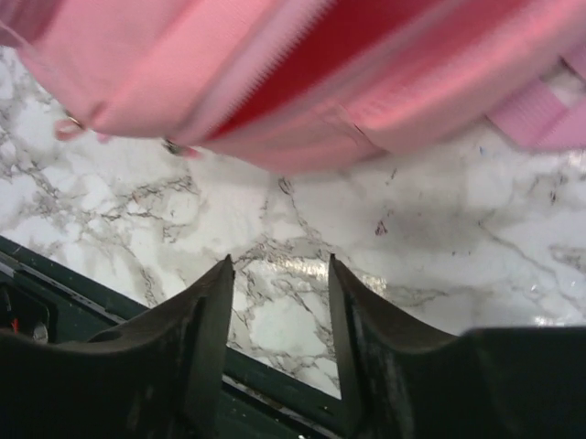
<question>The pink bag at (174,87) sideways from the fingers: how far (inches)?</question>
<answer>left: 1.3 in</answer>
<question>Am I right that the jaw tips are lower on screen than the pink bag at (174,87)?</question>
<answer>yes</answer>
